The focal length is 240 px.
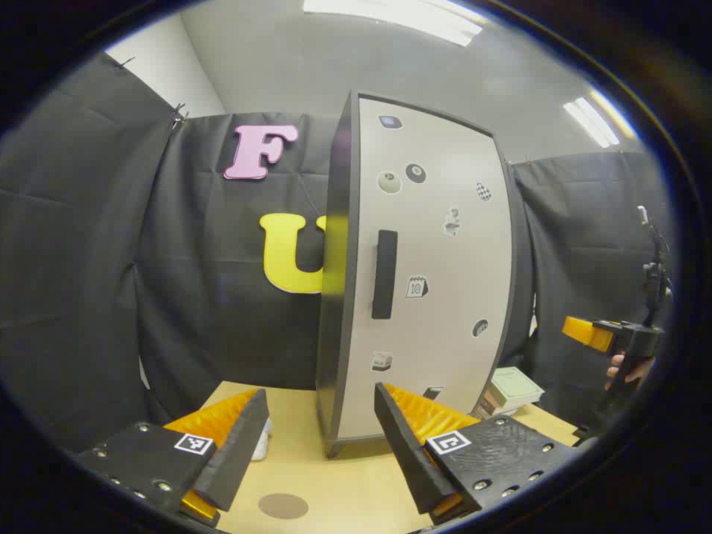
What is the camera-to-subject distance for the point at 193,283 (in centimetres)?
76.9

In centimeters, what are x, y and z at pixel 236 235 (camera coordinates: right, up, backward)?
(-45.9, 14.4, -83.0)

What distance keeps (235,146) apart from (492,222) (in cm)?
105.7

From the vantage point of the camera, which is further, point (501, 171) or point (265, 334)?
point (265, 334)

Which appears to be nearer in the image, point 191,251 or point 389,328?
point 389,328

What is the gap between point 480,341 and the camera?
1.550 ft

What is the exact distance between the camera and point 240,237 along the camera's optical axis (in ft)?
2.73

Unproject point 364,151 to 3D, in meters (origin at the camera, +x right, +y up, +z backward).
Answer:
(0.024, 0.254, -0.412)

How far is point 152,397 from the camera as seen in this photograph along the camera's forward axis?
0.64 m

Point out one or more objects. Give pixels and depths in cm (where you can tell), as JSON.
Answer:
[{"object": "wooden table", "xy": [358, 490]}, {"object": "cabinet", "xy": [343, 297]}, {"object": "dark upright handle", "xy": [385, 275], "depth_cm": 40.0}, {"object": "round brown coaster", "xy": [282, 506]}]

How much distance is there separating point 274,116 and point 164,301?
109.9 cm

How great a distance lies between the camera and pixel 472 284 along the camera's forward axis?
464mm

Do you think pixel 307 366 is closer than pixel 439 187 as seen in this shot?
No

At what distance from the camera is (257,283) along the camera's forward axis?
84.0cm

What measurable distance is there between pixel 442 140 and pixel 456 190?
5.82 inches

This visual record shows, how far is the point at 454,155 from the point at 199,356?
1.18 m

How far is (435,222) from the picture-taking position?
0.44 meters

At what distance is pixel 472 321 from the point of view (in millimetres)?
465
